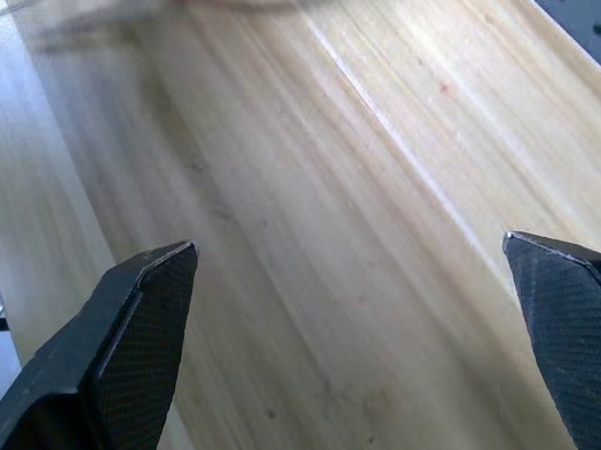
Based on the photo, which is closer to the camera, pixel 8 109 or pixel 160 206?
pixel 160 206

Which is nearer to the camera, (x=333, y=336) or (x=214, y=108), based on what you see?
(x=333, y=336)

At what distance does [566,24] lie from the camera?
0.21 metres

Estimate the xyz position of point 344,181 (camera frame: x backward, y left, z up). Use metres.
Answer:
(-0.199, -0.019, 0.019)

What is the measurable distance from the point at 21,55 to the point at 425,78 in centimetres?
21.8

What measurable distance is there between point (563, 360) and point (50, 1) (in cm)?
30.3

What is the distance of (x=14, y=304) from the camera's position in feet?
0.67

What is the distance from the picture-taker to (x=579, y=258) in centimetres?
7.6

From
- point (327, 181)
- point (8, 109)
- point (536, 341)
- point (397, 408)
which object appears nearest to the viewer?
point (536, 341)

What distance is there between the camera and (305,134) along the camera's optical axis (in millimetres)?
209

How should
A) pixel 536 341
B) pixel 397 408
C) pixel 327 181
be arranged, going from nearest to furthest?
1. pixel 536 341
2. pixel 397 408
3. pixel 327 181

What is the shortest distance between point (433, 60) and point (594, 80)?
2.86 inches

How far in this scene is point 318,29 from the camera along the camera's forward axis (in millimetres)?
228

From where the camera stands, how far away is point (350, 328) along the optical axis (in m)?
0.18

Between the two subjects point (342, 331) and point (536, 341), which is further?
point (342, 331)

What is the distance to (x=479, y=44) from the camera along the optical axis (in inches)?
8.40

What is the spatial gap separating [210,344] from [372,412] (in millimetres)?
69

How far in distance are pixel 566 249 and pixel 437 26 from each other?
0.561ft

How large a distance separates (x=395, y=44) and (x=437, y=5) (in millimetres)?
32

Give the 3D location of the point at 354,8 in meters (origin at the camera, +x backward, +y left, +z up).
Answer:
(-0.230, -0.027, 0.111)

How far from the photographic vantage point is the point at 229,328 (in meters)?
0.18

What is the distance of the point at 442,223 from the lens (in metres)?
0.18

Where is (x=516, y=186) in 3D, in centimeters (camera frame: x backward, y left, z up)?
(-18.7, -9.1, 1.6)
